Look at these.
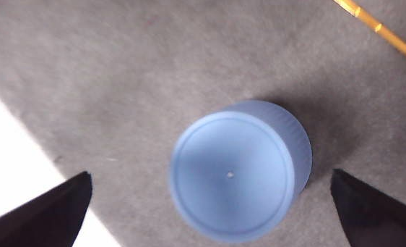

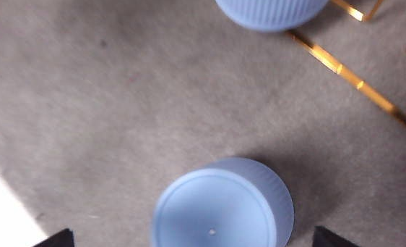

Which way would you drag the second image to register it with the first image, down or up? Up
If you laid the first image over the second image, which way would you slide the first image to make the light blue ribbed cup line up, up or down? Down
